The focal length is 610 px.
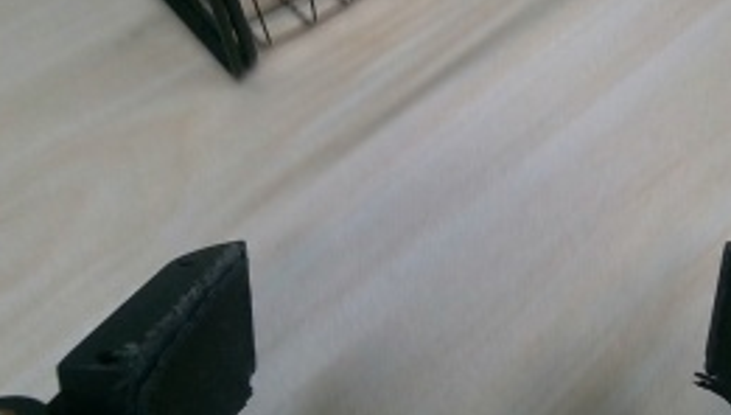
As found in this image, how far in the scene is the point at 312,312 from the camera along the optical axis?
0.427 ft

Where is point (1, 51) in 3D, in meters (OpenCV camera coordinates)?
(-0.098, -0.042, 0.176)

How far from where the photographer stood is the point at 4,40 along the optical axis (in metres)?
0.178

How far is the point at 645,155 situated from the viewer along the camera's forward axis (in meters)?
0.138

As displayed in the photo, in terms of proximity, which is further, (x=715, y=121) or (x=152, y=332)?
(x=715, y=121)

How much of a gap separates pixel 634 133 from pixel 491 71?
3.9cm

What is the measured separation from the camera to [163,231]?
14.3cm

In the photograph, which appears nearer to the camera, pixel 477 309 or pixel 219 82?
pixel 477 309

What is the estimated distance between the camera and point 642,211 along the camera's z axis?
131mm

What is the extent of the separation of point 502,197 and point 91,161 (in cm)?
10.0

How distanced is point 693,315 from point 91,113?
5.95 inches

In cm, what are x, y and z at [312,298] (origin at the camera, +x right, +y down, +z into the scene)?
(-1.1, 2.0, 13.2)

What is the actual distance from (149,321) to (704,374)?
0.337 ft

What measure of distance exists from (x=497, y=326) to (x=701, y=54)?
9.1cm

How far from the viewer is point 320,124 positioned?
153 mm

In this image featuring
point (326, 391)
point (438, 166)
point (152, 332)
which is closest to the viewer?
point (152, 332)

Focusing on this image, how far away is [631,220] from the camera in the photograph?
0.131 meters

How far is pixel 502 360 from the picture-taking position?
0.394 feet

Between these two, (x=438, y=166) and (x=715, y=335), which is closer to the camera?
(x=715, y=335)

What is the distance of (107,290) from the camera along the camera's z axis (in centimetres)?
13.8

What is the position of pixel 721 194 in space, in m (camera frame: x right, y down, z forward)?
(0.081, -0.003, 0.131)

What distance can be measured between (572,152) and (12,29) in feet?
0.509

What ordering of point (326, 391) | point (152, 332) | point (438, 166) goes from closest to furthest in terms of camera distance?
point (152, 332), point (326, 391), point (438, 166)
